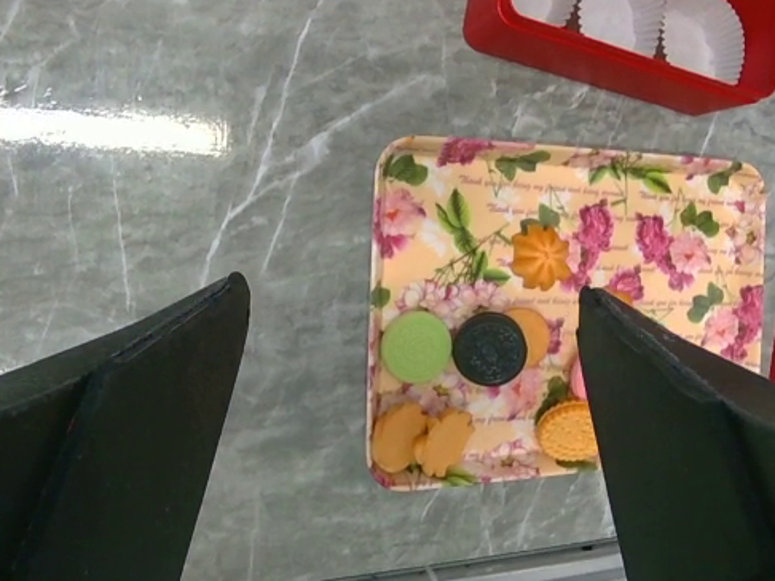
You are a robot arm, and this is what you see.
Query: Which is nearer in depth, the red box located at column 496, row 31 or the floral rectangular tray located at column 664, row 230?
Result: The red box.
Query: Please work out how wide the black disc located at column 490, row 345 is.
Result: 44 millimetres.
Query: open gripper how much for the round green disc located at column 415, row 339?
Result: 42 millimetres.
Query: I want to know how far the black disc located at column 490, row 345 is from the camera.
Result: 380 millimetres.
